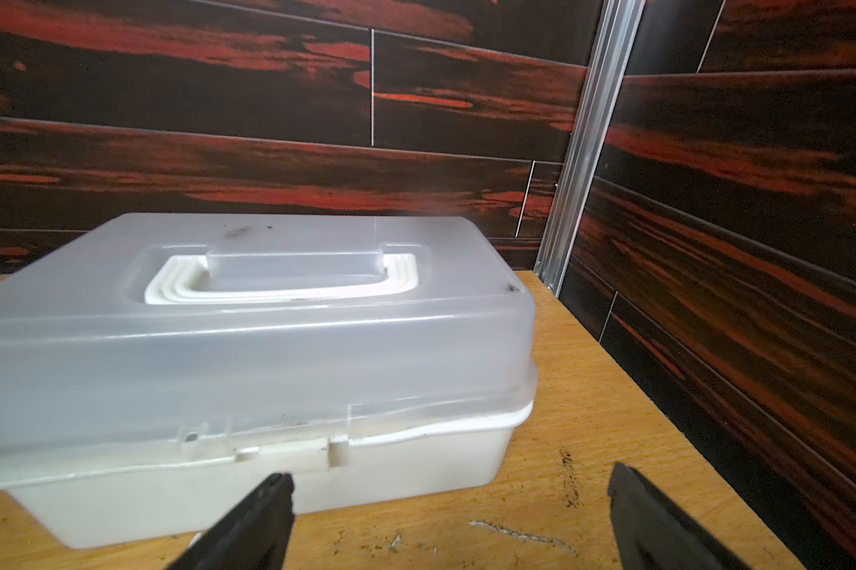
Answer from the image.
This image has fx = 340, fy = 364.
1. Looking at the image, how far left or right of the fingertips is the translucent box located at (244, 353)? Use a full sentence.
The TCP must translate sideways to align with the translucent box located at (244, 353), by 9.4 centimetres to the left.
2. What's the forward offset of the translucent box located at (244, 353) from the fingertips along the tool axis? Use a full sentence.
Only counting the approach direction, the translucent box located at (244, 353) is forward of the fingertip plane by 6.6 centimetres.
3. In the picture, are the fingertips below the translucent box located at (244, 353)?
Yes.
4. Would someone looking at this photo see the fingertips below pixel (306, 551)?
No.
